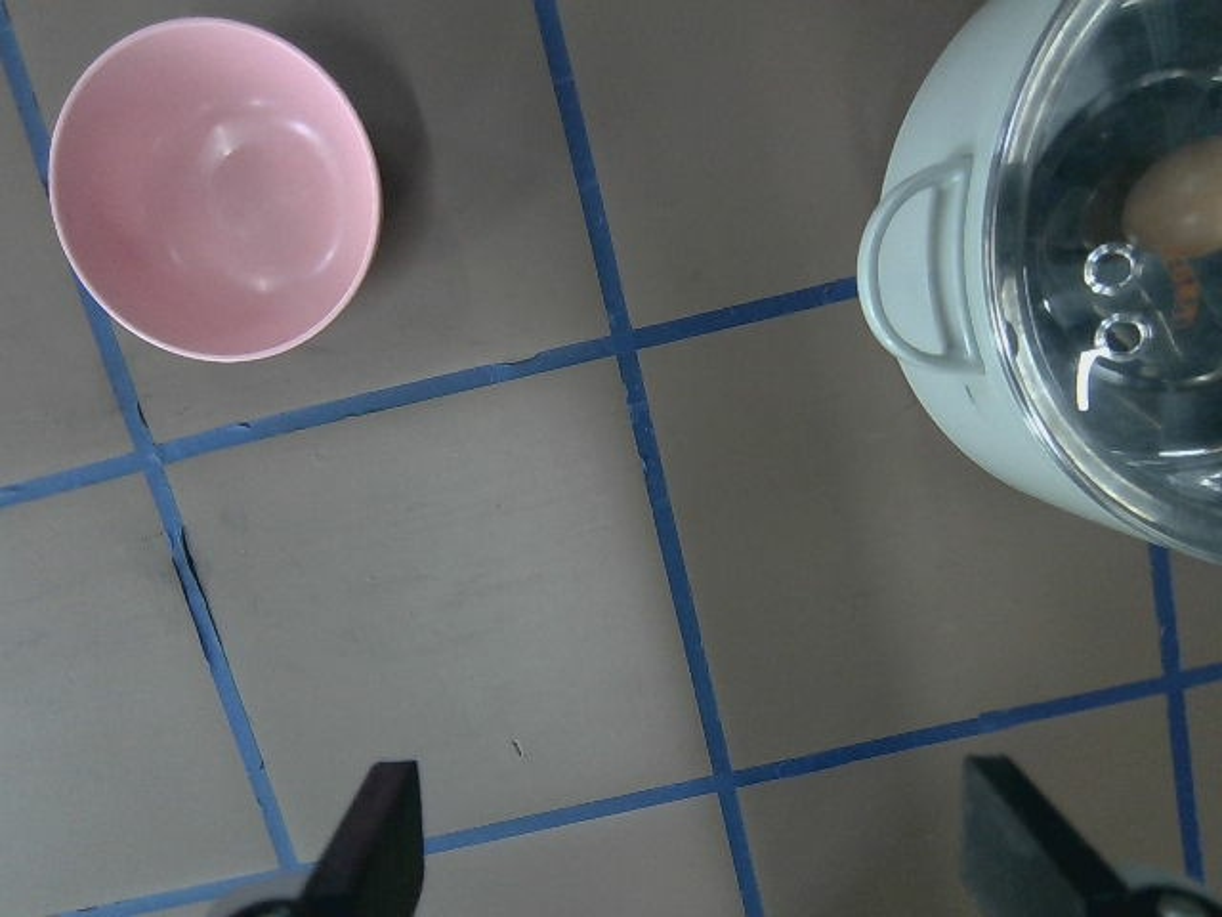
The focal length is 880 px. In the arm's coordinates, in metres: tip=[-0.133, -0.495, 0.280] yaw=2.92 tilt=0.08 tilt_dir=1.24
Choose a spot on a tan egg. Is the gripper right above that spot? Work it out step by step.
Tan egg: at (1173, 205)
Where the gripper would land: (646, 472)
Offset right in the picture ≈ 0.211 m
Offset up in the picture ≈ 0.120 m
Picture right, in the arm's axes = (cos(yaw), sin(yaw)) = (cos(2.92), sin(2.92)) = (-0.976, 0.220)
Picture up, in the arm's axes = (-sin(yaw), cos(yaw)) = (-0.220, -0.976)
Move = offset right · picture right + offset up · picture up = 0.211 · (-0.976, 0.220) + 0.120 · (-0.220, -0.976) = (-0.232, -0.071) m
Target = tip + move = (-0.133, -0.495) + (-0.232, -0.071) = (-0.365, -0.566) m
Distance to move = √((-0.232)² + (-0.071)²) = 0.243 m
Lined up (within 0.02 m)? 0.243 ≥ 0.02, so no
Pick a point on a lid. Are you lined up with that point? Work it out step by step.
Lid: at (1104, 186)
Where the gripper would land: (646, 472)
Offset right in the picture ≈ 0.194 m
Offset up in the picture ≈ 0.130 m
Picture right, in the arm's axes = (cos(yaw), sin(yaw)) = (cos(2.92), sin(2.92)) = (-0.976, 0.220)
Picture up, in the arm's axes = (-sin(yaw), cos(yaw)) = (-0.220, -0.976)
Move = offset right · picture right + offset up · picture up = 0.194 · (-0.976, 0.220) + 0.130 · (-0.220, -0.976) = (-0.218, -0.084) m
Target = tip + move = (-0.133, -0.495) + (-0.218, -0.084) = (-0.351, -0.579) m
Distance to move = √((-0.218)² + (-0.084)²) = 0.234 m
Lined up (within 0.02 m)? 0.234 ≥ 0.02, so no
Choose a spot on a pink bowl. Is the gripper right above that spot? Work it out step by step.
Pink bowl: at (218, 195)
Where the gripper would land: (646, 472)
Offset right in the picture ≈ -0.193 m
Offset up in the picture ≈ 0.131 m
Picture right, in the arm's axes = (cos(yaw), sin(yaw)) = (cos(2.92), sin(2.92)) = (-0.976, 0.220)
Picture up, in the arm's axes = (-sin(yaw), cos(yaw)) = (-0.220, -0.976)
Move = offset right · picture right + offset up · picture up = -0.193 · (-0.976, 0.220) + 0.131 · (-0.220, -0.976) = (0.160, -0.170) m
Target = tip + move = (-0.133, -0.495) + (0.160, -0.170) = (0.027, -0.665) m
Distance to move = √(0.160² + (-0.170)²) = 0.233 m
Lined up (within 0.02 m)? 0.233 ≥ 0.02, so no
